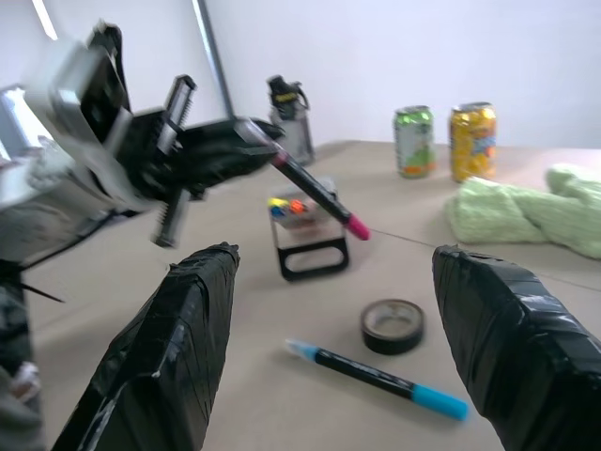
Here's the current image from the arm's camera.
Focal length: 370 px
How far does the camera sit from pixel (203, 173)?
(A) 8.9 inches
(B) 5.8 inches
A
Depth of the black open-frame pen holder @ (304, 246) from the viewer?
(A) 15.6 inches
(B) 33.9 inches
A
Find the real distance, not the image one, between pixel (416, 177) and the black open-frame pen holder @ (304, 246).
(A) 11.3 inches
(B) 23.2 inches
A
Measure how much further back pixel (426, 133) is relative to pixel (282, 383).
(A) 11.1 inches
(B) 16.6 inches
(C) 24.7 inches
A
What is the distance between the camera and pixel (485, 364)?
(A) 2.8 inches
(B) 1.8 inches
(C) 6.7 inches
(D) 4.3 inches
A
Give the 3D distance separating pixel (426, 133) and pixel (581, 201).
(A) 1.5 inches
(B) 5.3 inches
(C) 10.1 inches
(D) 2.8 inches
C
What is the direct line distance between pixel (100, 83) and pixel (203, 173)?
(A) 2.0 inches
(B) 2.9 inches
B
Estimate depth: pixel (581, 201).
(A) 42.5 inches
(B) 13.8 inches
(C) 24.2 inches
(D) 74.7 inches
B
